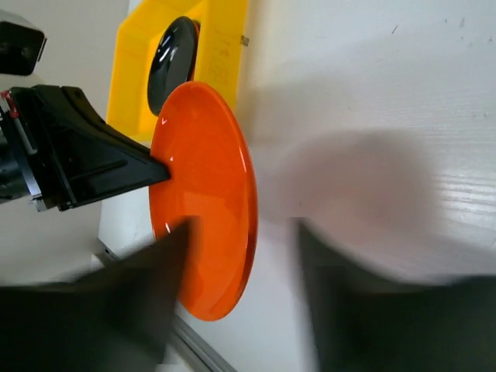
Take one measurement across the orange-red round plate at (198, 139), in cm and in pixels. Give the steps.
Real span ~ 13.9 cm
Edges: (203, 83), (203, 319)
Apparent span = 319 - 83 = 236 px
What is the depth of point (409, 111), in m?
0.216
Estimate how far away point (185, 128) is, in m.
0.224
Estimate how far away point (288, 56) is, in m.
0.318
